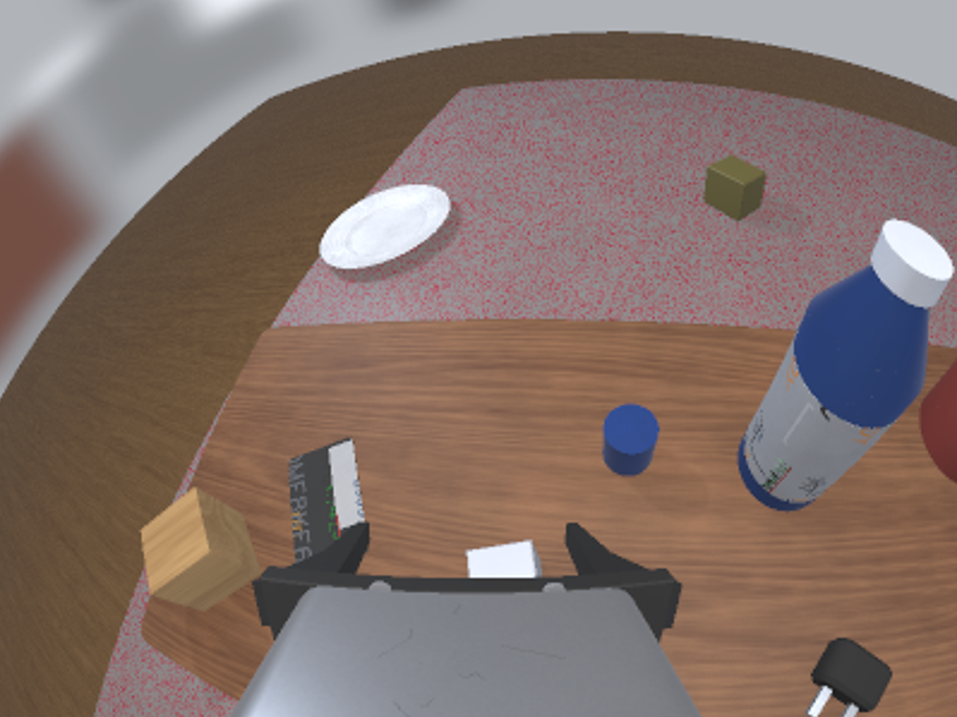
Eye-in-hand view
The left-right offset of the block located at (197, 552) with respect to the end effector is sixteen centimetres to the left.
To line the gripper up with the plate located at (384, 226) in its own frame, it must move eighteen centimetres up.
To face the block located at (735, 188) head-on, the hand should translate twenty-three centimetres to the right and twenty centimetres up.
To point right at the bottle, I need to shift fourteen centimetres to the right and five centimetres up.
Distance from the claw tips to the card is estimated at eighteen centimetres.
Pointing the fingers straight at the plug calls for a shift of eighteen centimetres to the right and nine centimetres down.
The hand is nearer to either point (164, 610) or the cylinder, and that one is the cylinder.
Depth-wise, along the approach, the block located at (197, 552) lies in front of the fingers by eight centimetres.
